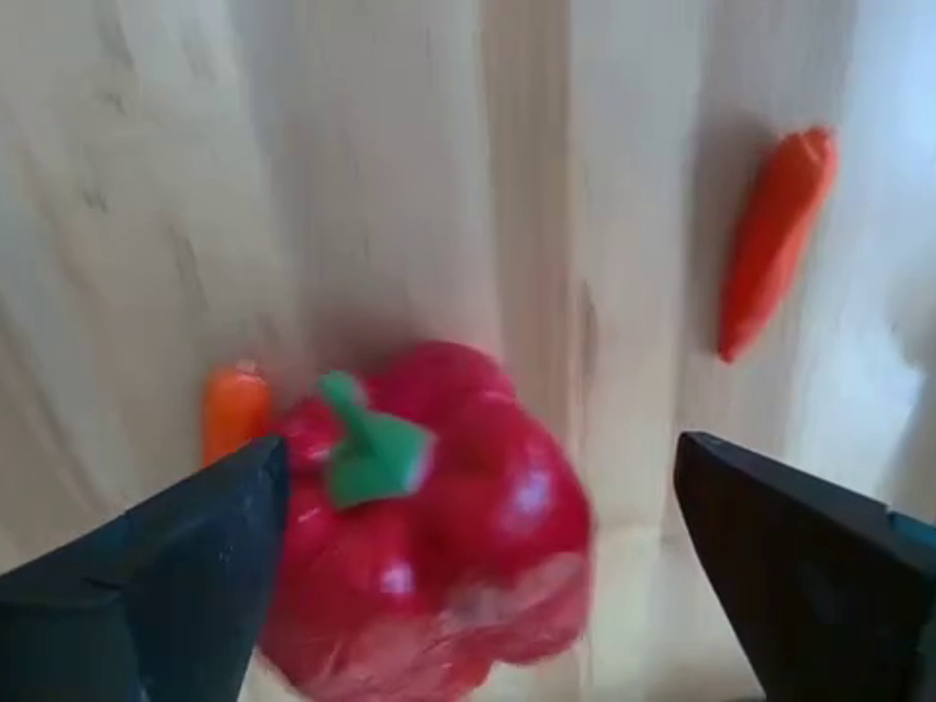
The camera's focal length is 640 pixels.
**Question:** Check whether the red pepper at (433, 587) sits less than 5.7 cm away from the jaw tips. (Y/N)
**Answer:** Y

